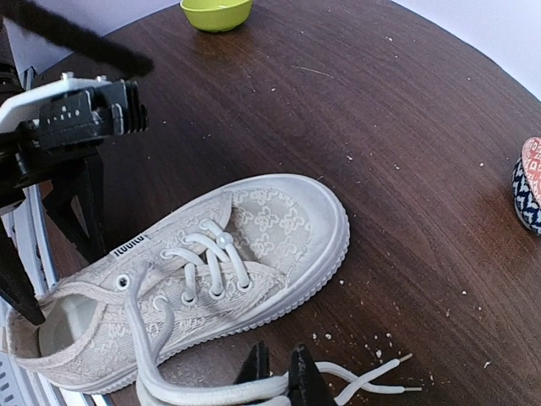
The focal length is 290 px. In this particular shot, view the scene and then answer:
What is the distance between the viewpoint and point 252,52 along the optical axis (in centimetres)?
35.0

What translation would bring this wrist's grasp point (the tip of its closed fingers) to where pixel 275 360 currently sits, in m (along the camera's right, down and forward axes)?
(-0.001, 0.055, 0.085)

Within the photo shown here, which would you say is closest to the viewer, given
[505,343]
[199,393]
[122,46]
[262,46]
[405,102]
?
[199,393]

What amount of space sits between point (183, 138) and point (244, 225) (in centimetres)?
13.9

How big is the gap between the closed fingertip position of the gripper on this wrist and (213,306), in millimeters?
65

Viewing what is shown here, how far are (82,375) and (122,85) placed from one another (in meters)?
0.15

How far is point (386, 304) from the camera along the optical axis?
195mm

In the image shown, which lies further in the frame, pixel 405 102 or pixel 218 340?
pixel 405 102

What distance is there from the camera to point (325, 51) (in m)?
0.35

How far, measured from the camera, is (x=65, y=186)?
17.3cm

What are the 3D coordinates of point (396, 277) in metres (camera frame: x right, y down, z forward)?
(0.094, 0.060, 0.205)

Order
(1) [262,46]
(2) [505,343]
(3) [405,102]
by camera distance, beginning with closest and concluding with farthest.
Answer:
(2) [505,343] < (3) [405,102] < (1) [262,46]

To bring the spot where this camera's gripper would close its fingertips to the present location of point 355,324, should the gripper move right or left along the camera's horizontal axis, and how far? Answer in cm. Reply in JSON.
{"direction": "right", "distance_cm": 5.6}

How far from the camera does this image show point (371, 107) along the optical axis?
296 millimetres

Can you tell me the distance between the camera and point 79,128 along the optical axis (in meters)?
0.10

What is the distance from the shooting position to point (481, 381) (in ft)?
0.51

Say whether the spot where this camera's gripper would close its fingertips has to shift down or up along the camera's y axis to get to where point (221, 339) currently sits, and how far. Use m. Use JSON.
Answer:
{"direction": "down", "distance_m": 0.043}

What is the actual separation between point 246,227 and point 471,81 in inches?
15.84

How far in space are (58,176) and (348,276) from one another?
223 millimetres

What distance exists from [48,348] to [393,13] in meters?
0.66

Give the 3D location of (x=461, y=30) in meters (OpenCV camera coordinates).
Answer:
(0.371, -0.338, 0.415)

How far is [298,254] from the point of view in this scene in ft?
0.55

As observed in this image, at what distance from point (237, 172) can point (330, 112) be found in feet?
0.40

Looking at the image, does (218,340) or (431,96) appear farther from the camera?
(431,96)

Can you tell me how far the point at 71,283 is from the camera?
13.1 cm

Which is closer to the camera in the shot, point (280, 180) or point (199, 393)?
point (199, 393)

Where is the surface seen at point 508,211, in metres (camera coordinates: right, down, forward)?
(0.244, 0.011, 0.231)
